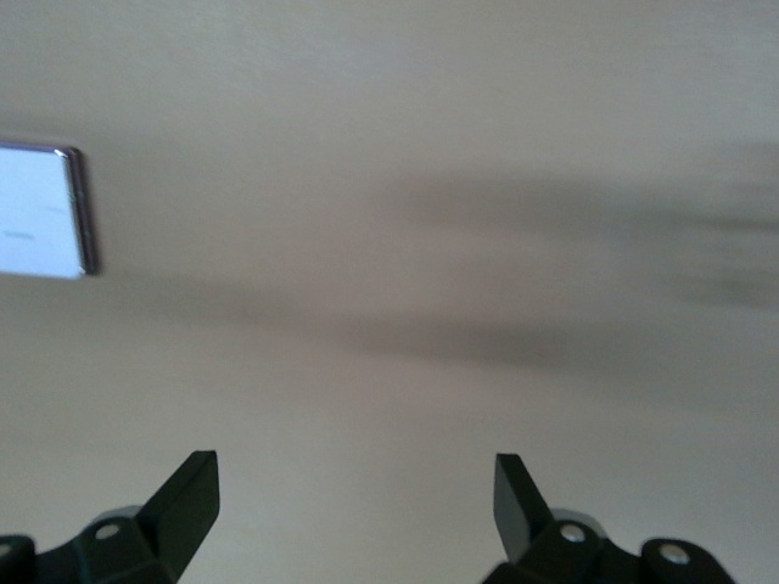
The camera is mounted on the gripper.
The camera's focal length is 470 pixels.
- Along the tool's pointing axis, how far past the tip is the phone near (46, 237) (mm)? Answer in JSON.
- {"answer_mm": 155}
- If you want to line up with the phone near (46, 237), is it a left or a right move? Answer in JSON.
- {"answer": "left"}
